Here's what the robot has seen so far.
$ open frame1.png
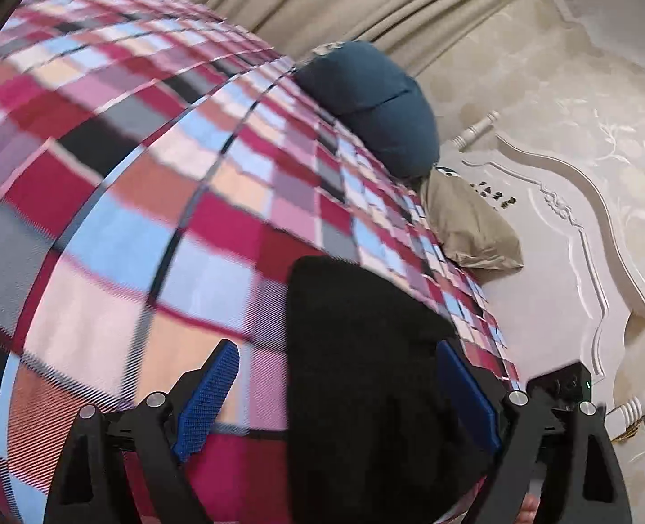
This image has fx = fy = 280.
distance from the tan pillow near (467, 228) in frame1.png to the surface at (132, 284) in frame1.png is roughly 82.0 centimetres
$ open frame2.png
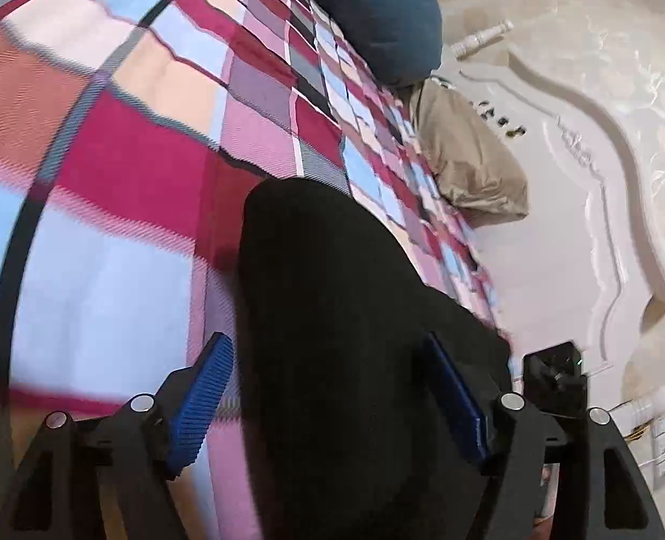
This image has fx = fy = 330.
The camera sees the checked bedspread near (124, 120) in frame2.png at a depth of 10.6 centimetres.
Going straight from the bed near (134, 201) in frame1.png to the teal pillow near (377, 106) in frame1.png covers 74.2 centimetres.
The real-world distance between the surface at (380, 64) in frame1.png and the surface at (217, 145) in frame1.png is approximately 66.6 centimetres.
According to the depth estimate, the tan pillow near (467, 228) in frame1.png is 73.8 centimetres from the camera.
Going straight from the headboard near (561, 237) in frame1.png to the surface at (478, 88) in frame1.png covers 107.7 centimetres.
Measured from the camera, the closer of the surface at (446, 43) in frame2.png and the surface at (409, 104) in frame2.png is the surface at (409, 104) in frame2.png.
